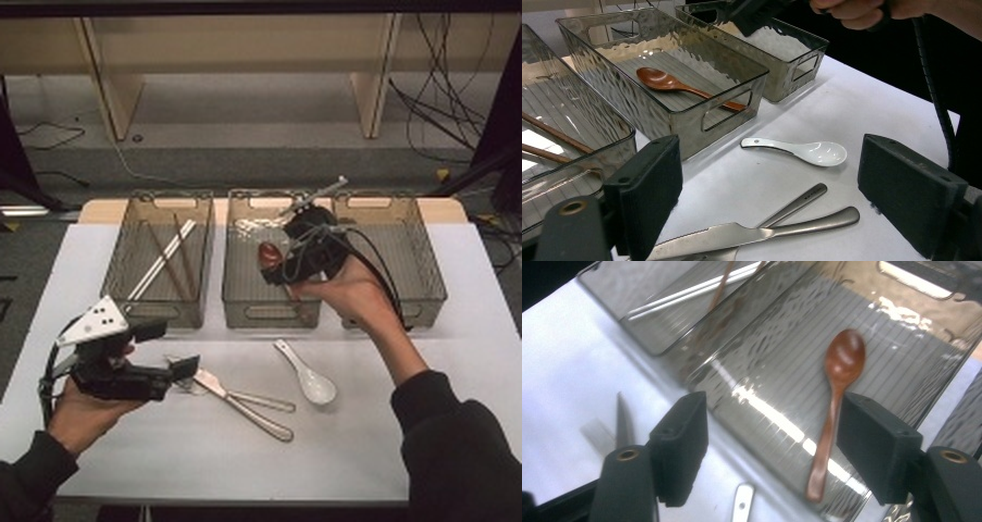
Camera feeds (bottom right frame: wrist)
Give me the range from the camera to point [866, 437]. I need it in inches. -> 3.2 in
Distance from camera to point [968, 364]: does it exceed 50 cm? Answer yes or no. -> no
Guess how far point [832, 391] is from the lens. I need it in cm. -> 24.5 cm
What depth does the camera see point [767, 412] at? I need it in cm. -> 25.4 cm
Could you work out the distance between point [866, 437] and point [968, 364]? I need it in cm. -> 26.5 cm
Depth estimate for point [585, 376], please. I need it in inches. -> 11.6 in
